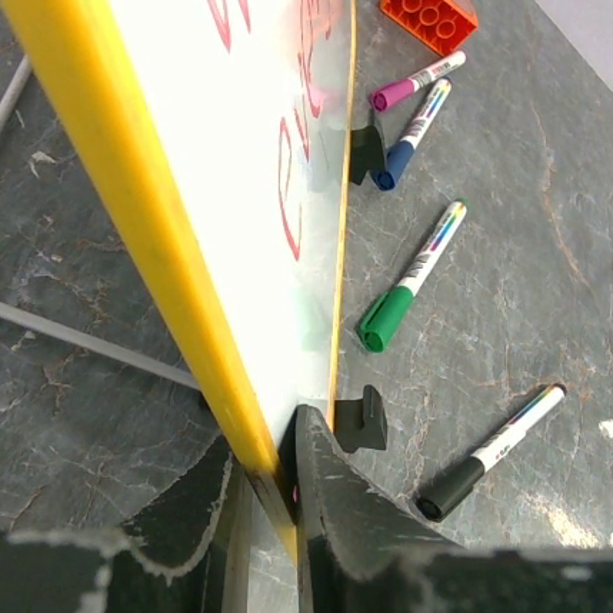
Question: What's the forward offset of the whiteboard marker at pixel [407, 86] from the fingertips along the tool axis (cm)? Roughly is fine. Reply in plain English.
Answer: It's 29 cm.

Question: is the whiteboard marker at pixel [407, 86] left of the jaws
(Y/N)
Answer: N.

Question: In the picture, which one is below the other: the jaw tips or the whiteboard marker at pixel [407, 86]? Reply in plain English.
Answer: The jaw tips appear below the whiteboard marker at pixel [407, 86] in the picture.

